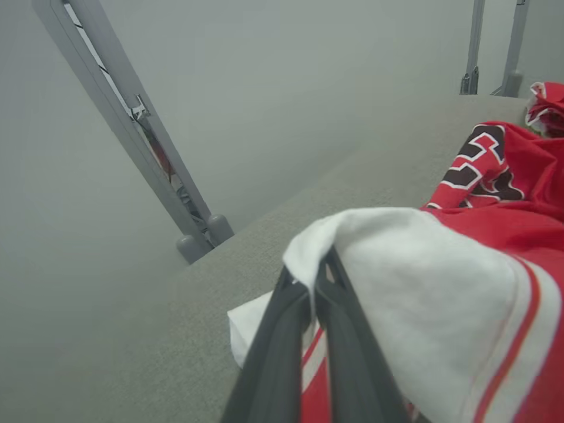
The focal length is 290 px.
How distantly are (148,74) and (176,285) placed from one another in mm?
350

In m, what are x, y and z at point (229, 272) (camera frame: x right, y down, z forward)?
(-0.056, 0.067, 0.324)

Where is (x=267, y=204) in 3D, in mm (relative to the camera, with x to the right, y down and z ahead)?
(-33, -16, 724)

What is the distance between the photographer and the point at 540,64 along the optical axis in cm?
72.0

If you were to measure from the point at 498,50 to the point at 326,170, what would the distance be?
2.746 feet

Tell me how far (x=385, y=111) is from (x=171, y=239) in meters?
0.665

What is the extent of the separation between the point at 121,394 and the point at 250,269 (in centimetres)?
14.9

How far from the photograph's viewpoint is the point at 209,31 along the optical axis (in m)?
0.511

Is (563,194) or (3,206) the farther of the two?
(3,206)

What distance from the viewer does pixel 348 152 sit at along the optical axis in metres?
0.808

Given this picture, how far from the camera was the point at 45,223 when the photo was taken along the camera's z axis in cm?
48.1

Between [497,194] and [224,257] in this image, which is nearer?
[497,194]

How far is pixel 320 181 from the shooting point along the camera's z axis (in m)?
0.431

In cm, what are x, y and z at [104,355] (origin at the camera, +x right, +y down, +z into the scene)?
(-16.8, 13.7, 28.5)

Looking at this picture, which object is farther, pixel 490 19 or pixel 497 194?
pixel 490 19

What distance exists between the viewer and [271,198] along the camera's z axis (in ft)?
2.377

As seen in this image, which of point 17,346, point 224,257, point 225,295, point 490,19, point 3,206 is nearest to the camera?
point 225,295

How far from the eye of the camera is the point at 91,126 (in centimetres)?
47.0

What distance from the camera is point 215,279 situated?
320mm

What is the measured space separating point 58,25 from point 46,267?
0.359m

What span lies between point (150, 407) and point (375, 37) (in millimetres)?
821

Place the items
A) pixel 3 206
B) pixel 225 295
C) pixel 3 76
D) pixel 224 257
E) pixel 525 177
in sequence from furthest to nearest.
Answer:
pixel 3 206, pixel 3 76, pixel 224 257, pixel 225 295, pixel 525 177

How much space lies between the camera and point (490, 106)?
47.3 cm
